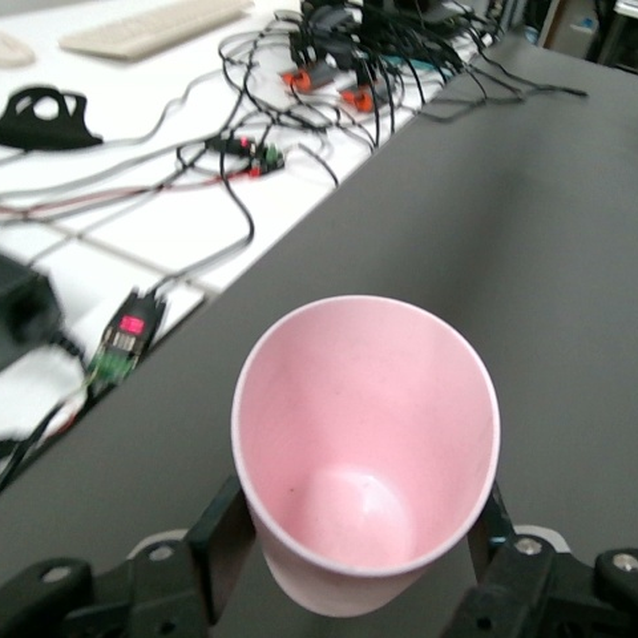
Question: How far away does the pink cup near [363, 439] sit from the point where this was shot (centimeters)?
Answer: Around 18.3 cm.

